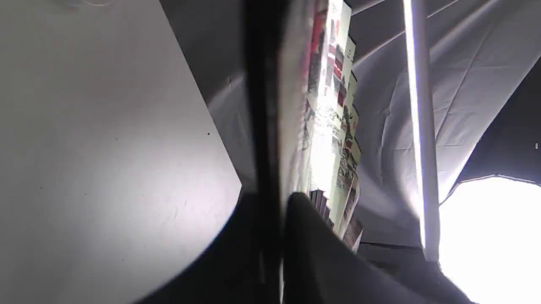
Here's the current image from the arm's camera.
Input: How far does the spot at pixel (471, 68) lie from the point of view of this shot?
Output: 175.5 centimeters
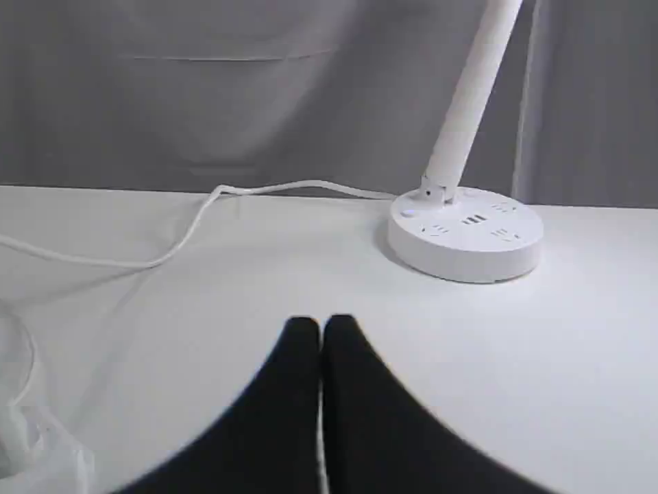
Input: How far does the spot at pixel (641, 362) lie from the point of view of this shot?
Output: 46.2 centimeters
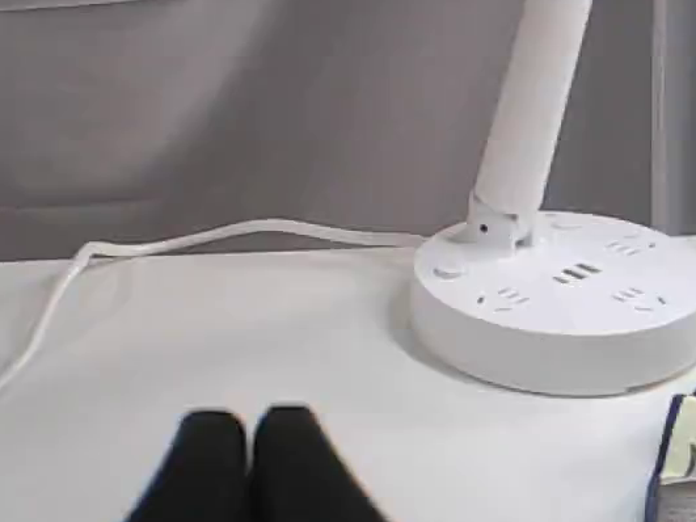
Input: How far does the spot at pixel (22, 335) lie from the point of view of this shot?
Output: 62.4 centimeters
